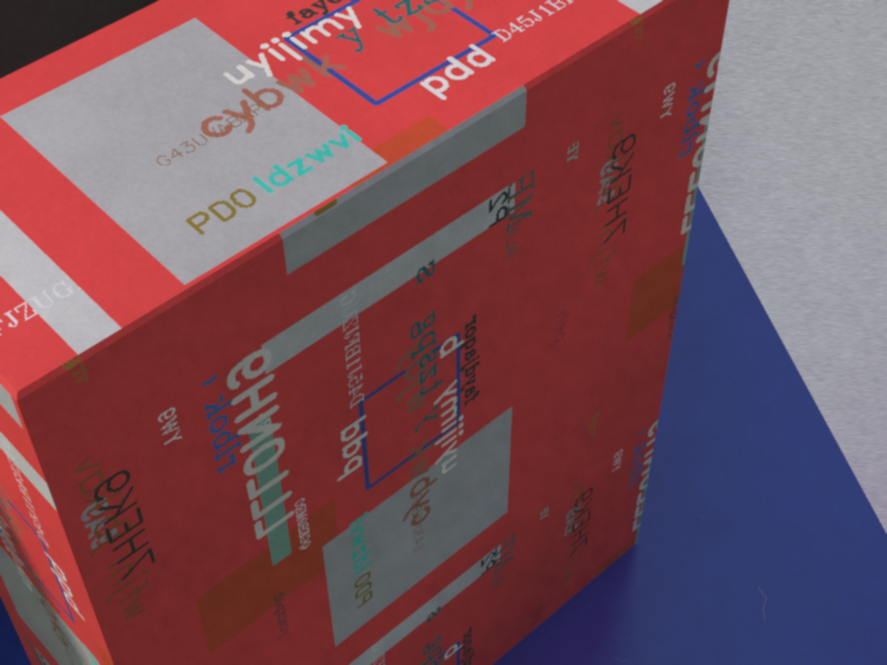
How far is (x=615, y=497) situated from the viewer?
38.4cm

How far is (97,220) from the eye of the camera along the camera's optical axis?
0.223 metres

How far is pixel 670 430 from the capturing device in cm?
44.4

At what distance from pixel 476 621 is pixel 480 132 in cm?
16.3

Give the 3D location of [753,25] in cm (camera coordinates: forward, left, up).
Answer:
(210.9, -45.5, 45.2)

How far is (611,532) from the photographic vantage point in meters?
0.397

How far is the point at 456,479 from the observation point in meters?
0.311

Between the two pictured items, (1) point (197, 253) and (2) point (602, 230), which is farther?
(2) point (602, 230)

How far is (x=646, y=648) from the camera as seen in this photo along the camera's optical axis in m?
0.395

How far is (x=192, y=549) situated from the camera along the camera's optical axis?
0.831ft

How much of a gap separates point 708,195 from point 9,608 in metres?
1.622

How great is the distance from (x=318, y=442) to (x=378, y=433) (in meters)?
0.017

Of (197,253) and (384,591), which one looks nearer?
(197,253)

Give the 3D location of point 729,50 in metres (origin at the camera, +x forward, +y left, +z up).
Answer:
(2.070, -0.413, 0.407)

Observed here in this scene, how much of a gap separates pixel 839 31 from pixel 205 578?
1.998 meters

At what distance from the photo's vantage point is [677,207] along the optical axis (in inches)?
12.22

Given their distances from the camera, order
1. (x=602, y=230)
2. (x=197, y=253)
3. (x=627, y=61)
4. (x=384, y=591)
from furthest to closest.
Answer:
(x=384, y=591) → (x=602, y=230) → (x=627, y=61) → (x=197, y=253)

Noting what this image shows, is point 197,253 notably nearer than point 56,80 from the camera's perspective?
Yes

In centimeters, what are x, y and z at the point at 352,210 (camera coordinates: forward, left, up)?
(23.0, 1.4, 1.9)

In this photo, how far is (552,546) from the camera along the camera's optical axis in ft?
1.220

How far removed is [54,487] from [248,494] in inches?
1.82

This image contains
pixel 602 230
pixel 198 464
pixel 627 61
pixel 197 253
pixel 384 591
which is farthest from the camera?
pixel 384 591
